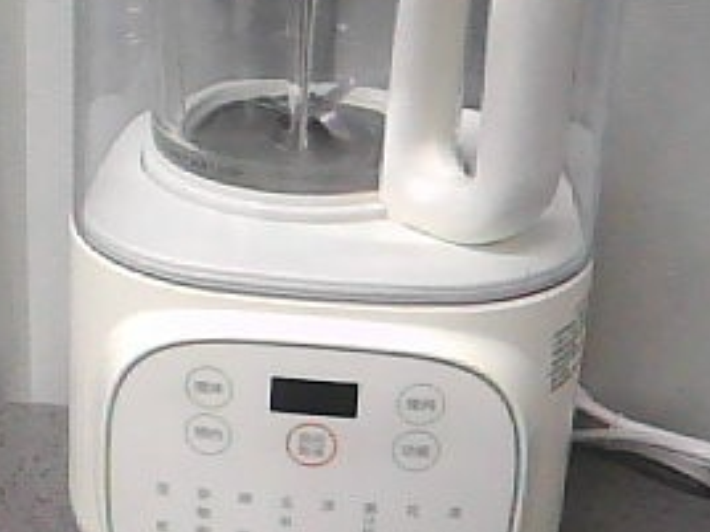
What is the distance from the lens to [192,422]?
45.2 cm

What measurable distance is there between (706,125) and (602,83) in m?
0.140

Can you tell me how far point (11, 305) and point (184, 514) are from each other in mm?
236

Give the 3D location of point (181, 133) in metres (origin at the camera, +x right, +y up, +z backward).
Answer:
(-0.068, 0.052, -0.514)

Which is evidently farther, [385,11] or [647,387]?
[647,387]

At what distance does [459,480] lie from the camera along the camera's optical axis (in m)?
0.456

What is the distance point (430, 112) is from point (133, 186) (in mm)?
113

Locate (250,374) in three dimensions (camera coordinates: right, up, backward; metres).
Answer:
(-0.035, -0.037, -0.441)

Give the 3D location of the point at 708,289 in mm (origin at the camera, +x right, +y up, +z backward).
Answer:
(169, -12, -636)

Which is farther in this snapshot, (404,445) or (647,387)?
(647,387)

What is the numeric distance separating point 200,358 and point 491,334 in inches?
3.90

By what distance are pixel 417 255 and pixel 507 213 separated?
34 millimetres

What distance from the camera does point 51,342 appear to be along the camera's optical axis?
0.658 meters

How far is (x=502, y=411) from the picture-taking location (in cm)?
44.6

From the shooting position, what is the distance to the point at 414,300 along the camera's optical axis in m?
0.440

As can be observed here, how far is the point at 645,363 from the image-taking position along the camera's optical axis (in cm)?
65.2

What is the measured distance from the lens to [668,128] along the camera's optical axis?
606 millimetres

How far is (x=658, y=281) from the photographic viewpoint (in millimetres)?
635

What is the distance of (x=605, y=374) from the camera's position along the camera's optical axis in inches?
25.78

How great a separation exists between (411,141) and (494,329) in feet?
0.255
